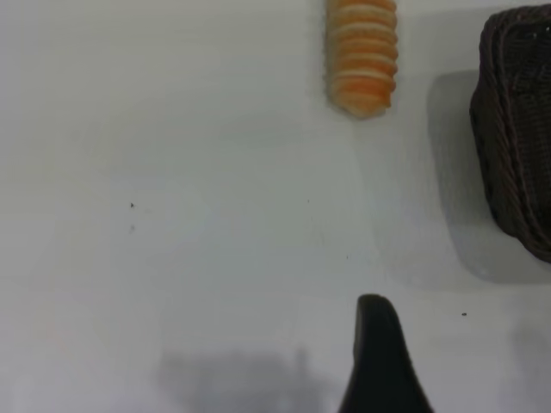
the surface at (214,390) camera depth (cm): 42.8
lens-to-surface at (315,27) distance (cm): 52.3
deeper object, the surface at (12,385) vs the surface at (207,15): surface at (207,15)
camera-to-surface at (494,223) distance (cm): 47.6
